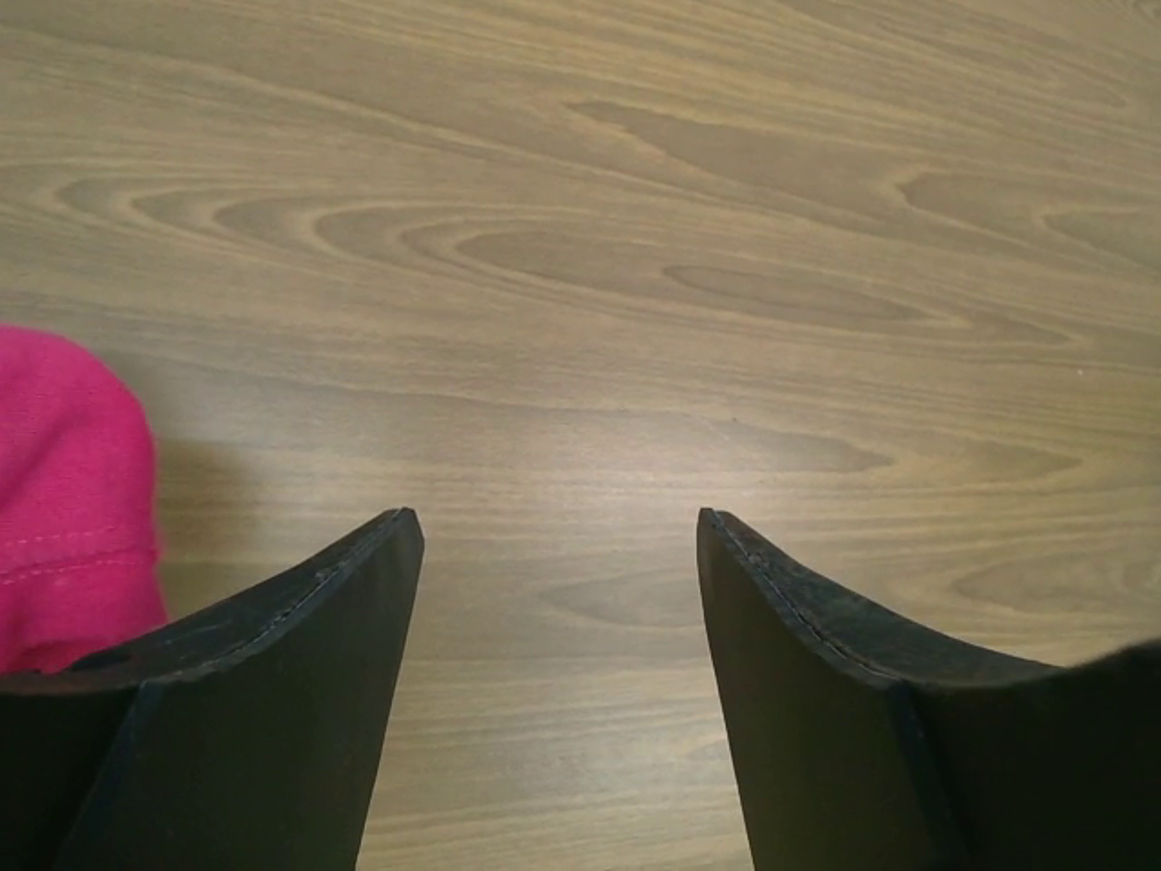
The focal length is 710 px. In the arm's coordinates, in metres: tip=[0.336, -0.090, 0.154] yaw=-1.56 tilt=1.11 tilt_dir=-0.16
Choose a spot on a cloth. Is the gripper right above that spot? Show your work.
Cloth: at (78, 536)
Going straight down, the gripper lands at: (457, 552)
Offset right in the picture ≈ -0.091 m
Offset up in the picture ≈ -0.003 m
Picture right, in the arm's axes = (cos(yaw), sin(yaw)) = (cos(-1.56), sin(-1.56)) = (0.011, -1.000)
Picture up, in the arm's axes = (-sin(yaw), cos(yaw)) = (1.000, 0.011)
Move = offset right * picture right + offset up * picture up = -0.091 * (0.011, -1.000) + (-0.003) * (1.000, 0.011) = (-0.004, 0.091) m
Target = tip + move = (0.336, -0.090) + (-0.004, 0.091) = (0.332, 0.001) m
Distance to move = sqrt((-0.004)^2 + 0.091^2) = 0.091 m
Lined up (within 0.02 m)? 0.091 >= 0.02, so no
